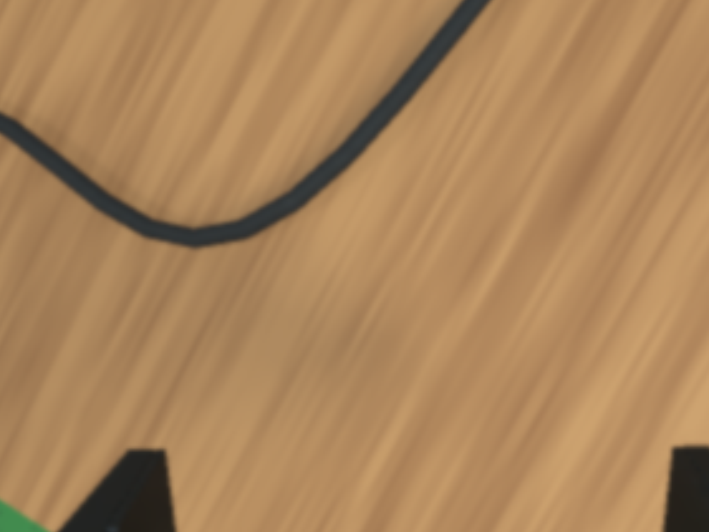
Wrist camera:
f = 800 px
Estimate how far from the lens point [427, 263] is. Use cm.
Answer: Its depth is about 17.6 centimeters.
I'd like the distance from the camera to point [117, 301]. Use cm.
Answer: Its depth is about 19.3 centimeters.
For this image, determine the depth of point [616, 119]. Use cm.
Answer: Maybe 16.8 centimeters.
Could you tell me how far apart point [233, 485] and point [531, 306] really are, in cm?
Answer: About 7.9 centimeters, straight-line.
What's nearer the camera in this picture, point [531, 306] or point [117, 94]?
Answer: Point [531, 306] is closest.
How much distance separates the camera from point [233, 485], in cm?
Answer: The camera is 18.3 centimeters from point [233, 485].
